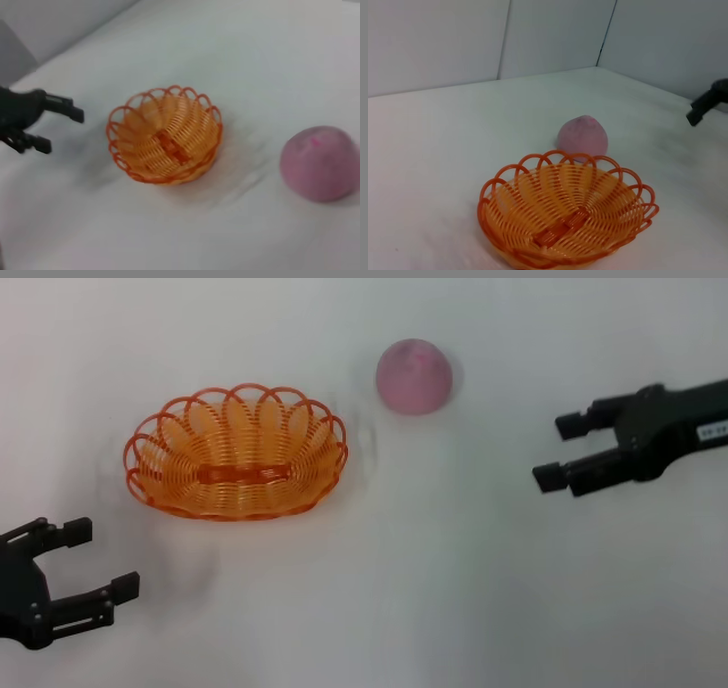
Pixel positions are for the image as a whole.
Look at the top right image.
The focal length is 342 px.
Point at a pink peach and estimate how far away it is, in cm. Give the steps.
Position in the image: (583, 138)
Opposite edges: (558, 132), (607, 137)
Size in the image = √((607 − 558)² + (137 − 132)²) = 49 px
Physical size ≈ 6.1 cm
Depth = focal length × physical size / size in the image = 342 × 6.1 / 49 = 42.6 cm
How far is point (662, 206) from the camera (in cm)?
37.8
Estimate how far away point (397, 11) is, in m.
0.437
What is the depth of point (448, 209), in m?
0.300
